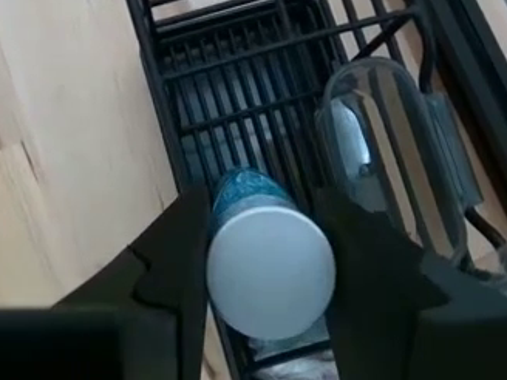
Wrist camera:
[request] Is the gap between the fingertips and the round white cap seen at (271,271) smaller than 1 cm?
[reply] No.
